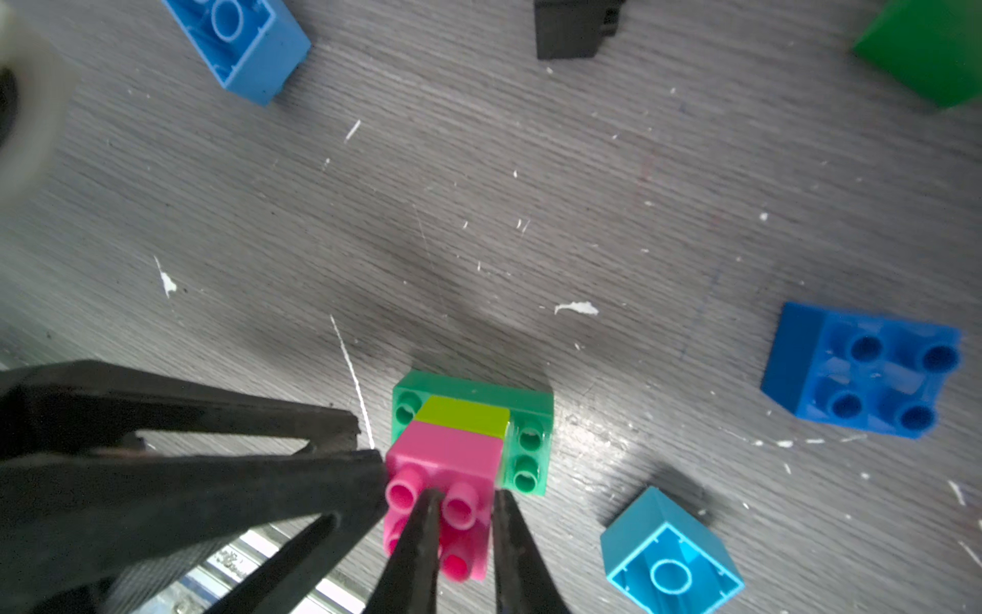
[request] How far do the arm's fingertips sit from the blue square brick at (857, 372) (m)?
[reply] 0.115
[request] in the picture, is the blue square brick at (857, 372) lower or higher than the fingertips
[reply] higher
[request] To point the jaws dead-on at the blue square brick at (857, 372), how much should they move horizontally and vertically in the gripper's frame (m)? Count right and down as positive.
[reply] (0.110, -0.029)
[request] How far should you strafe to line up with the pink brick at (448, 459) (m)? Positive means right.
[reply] -0.008
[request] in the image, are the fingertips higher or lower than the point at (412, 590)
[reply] higher
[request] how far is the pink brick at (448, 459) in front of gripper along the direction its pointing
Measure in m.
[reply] 0.006
